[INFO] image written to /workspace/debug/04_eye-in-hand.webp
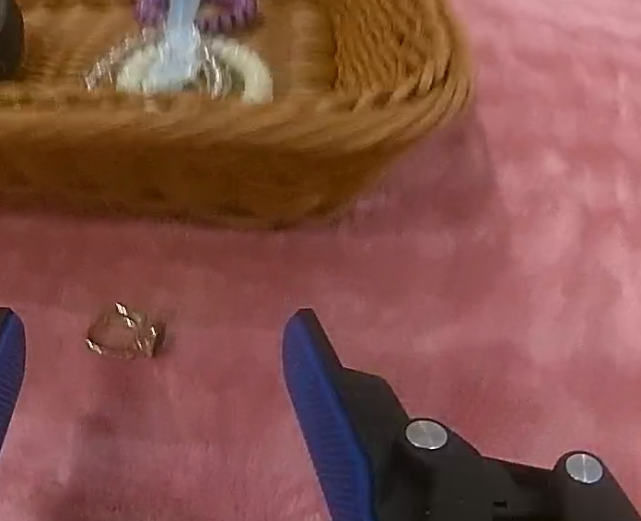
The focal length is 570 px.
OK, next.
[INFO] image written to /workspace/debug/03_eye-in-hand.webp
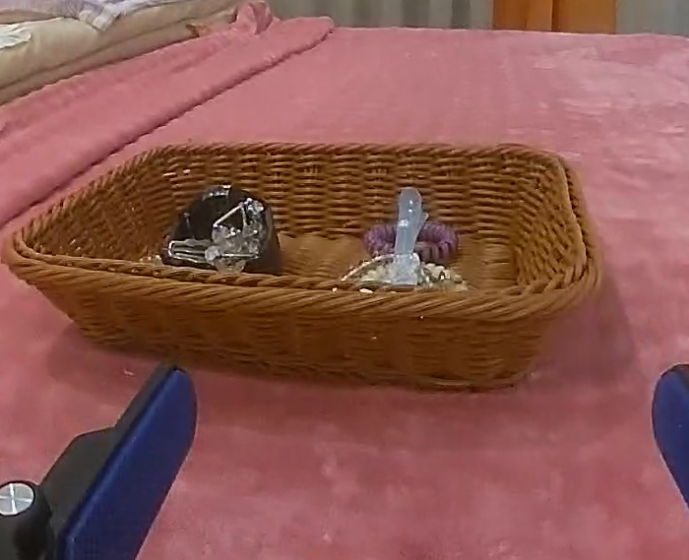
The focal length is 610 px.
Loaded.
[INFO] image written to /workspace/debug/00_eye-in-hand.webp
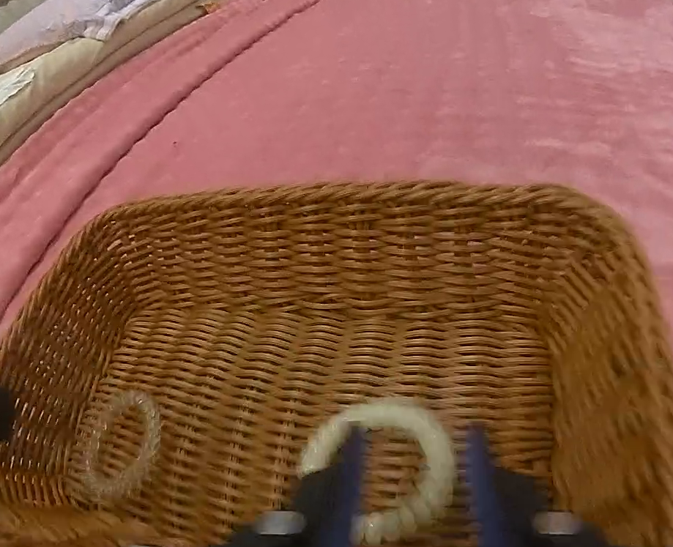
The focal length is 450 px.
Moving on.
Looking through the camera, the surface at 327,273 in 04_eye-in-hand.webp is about 16.9 centimeters away.
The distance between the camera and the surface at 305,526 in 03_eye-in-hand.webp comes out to 20.3 centimeters.
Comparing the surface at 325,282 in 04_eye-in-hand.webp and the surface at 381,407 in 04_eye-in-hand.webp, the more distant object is the surface at 325,282 in 04_eye-in-hand.webp.
